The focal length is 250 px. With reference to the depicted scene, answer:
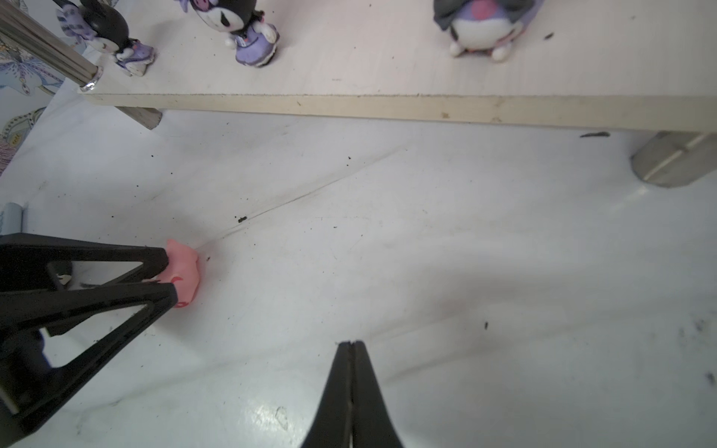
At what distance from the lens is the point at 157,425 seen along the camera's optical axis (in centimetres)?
17.5

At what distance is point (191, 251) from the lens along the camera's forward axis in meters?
0.21

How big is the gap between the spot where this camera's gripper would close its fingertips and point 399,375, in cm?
6.2

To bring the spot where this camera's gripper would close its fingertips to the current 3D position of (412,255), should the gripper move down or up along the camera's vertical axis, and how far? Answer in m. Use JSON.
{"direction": "up", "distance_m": 0.025}

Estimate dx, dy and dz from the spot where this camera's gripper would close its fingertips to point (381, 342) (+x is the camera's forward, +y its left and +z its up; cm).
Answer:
(5.2, -2.0, -2.1)

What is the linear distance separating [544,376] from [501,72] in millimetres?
130

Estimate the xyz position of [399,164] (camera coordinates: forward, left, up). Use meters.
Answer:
(0.181, -0.036, 0.032)

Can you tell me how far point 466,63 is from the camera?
112 mm

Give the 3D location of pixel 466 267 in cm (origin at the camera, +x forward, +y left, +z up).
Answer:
(14.4, -6.8, -3.0)

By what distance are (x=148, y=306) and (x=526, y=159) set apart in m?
0.25

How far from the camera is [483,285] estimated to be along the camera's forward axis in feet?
0.45

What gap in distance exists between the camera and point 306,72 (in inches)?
5.83

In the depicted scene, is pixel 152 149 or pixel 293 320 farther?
pixel 152 149

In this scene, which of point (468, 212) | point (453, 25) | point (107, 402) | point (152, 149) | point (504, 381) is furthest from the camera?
point (152, 149)

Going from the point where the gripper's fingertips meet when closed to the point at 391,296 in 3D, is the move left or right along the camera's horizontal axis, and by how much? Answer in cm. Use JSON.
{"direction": "right", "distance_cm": 2.7}

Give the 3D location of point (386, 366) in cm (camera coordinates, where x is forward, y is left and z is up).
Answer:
(14.1, -2.1, -8.2)

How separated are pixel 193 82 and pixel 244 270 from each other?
13.9 centimetres

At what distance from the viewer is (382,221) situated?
0.17 metres

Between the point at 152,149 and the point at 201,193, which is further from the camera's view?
the point at 152,149

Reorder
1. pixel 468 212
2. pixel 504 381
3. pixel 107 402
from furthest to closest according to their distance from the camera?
pixel 107 402 → pixel 468 212 → pixel 504 381

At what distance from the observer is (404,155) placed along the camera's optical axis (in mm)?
181

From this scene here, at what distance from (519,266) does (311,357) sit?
13.1cm

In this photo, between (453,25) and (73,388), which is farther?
(73,388)

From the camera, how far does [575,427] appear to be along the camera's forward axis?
0.357 feet

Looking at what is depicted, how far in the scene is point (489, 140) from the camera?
0.538 ft

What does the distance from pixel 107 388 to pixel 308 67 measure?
0.908 ft

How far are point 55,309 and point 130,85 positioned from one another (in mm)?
193
